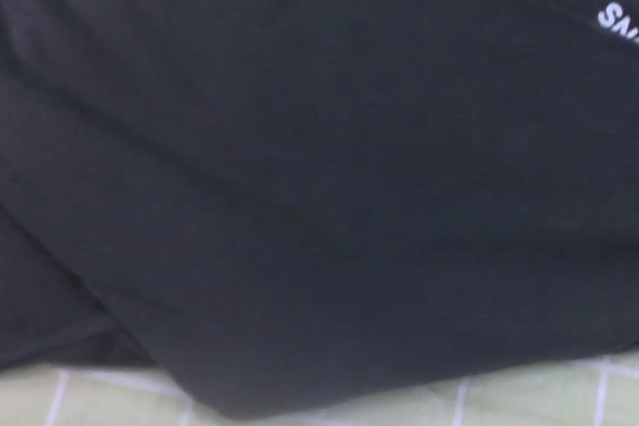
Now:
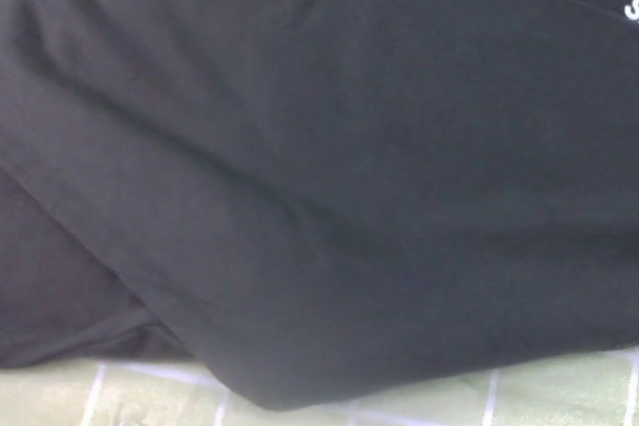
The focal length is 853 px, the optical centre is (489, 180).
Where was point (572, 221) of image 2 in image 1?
[543, 229]
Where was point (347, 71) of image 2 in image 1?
[318, 74]
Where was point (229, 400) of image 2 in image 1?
[193, 409]
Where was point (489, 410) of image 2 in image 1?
[457, 420]
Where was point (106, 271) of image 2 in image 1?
[69, 276]
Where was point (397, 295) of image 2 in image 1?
[366, 302]
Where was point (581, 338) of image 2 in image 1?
[550, 347]
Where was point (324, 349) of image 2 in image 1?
[292, 356]
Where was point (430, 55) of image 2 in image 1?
[402, 59]
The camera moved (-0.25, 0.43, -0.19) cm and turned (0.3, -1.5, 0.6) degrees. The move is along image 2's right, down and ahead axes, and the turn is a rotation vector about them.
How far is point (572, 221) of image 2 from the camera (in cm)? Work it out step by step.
Match in image 1: (543, 229)
Lens distortion: small
Corrected for the turn = (543, 229) rotated by (-0.3, 1.5, -0.6) degrees = (566, 233)
Disparity in y = 233 - 221 = 12 px
Pixels from centre = 233 - 180 = 53 px
Depth = (focal length * move down - pixels from centre * move ahead) / disparity = (853 * 0.43 - 53 * (-0.19)) / 12 = (366.79 - (-10.07)) / 12 = 376.86 / 12 = 31.4 cm
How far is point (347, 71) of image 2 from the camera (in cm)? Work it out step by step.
Match in image 1: (318, 74)
Lens distortion: small
Corrected for the turn = (318, 74) rotated by (-0.3, 1.5, -0.6) degrees = (340, 81)
Disparity in y = 81 - 71 = 10 px
Pixels from centre = 81 - 180 = -99 px
Depth = (focal length * move down - pixels from centre * move ahead) / disparity = (853 * 0.43 - (-99) * (-0.19)) / 10 = (366.79 - 18.81) / 10 = 347.98 / 10 = 34.8 cm
